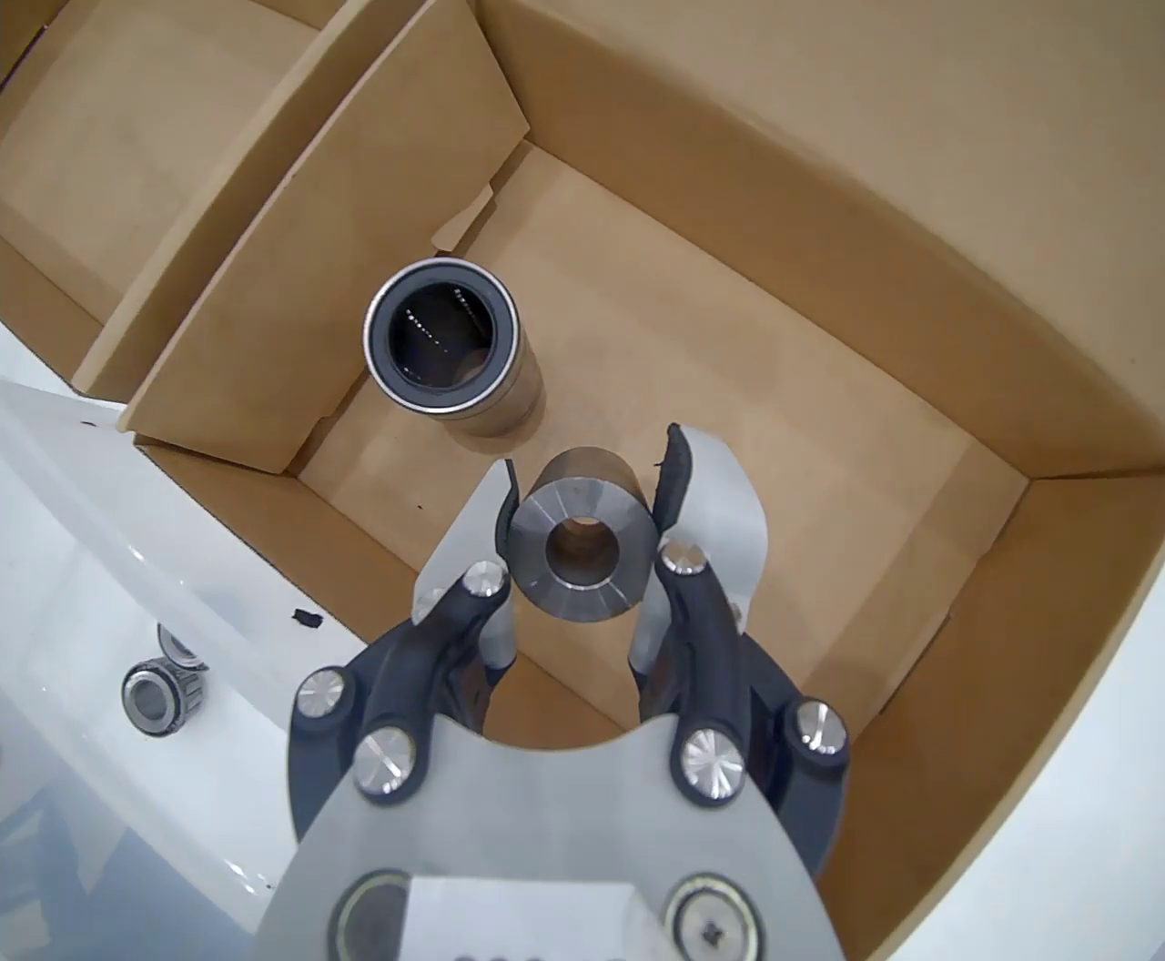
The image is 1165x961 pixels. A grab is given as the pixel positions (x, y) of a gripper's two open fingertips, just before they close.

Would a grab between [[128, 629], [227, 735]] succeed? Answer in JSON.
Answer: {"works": true}

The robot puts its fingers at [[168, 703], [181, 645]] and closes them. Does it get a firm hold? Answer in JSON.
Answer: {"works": false, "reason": "too_narrow"}

